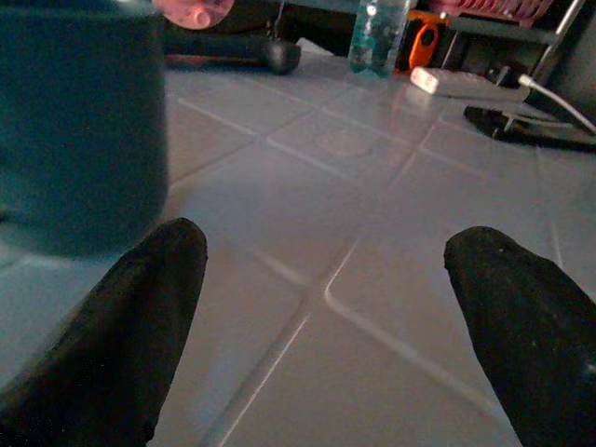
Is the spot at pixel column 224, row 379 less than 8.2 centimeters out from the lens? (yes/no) No
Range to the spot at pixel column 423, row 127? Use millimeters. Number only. 353
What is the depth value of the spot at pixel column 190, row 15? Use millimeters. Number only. 459
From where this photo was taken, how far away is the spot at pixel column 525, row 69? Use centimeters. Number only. 56.2
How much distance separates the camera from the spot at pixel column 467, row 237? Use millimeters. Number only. 92
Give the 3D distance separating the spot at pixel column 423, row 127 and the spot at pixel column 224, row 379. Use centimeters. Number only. 30.8
